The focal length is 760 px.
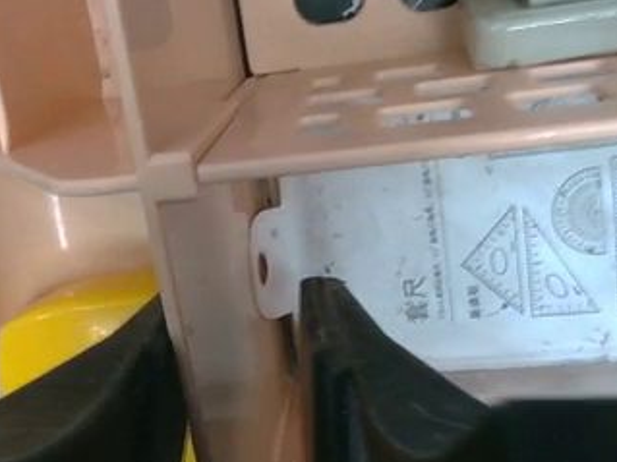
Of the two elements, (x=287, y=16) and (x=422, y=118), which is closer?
(x=422, y=118)

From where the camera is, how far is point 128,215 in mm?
176

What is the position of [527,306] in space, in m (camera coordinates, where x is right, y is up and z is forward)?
(0.051, -0.018, 0.180)

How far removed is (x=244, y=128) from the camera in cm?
12.1

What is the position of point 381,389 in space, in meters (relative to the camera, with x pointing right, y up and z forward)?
(0.008, -0.018, 0.088)

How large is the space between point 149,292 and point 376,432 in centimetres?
9.8

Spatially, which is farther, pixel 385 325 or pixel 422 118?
pixel 385 325

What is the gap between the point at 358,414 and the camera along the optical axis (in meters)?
0.08

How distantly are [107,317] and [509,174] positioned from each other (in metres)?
0.09

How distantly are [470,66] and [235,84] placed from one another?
0.05 m

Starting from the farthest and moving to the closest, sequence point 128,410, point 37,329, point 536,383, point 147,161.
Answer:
point 536,383
point 37,329
point 147,161
point 128,410

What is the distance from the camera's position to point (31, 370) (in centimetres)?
15.9

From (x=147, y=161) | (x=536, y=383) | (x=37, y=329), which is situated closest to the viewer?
(x=147, y=161)

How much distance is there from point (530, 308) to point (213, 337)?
8.7cm

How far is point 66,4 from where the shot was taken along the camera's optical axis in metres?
0.16

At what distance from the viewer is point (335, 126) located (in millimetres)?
115

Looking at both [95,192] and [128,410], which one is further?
[95,192]

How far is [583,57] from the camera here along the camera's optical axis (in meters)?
0.14

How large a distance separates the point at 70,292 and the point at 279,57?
0.236 ft

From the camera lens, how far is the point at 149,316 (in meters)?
0.12

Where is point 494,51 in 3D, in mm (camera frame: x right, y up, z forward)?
(35, 34, 144)

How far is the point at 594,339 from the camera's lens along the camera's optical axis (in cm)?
17.9

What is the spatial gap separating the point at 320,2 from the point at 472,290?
3.00 inches
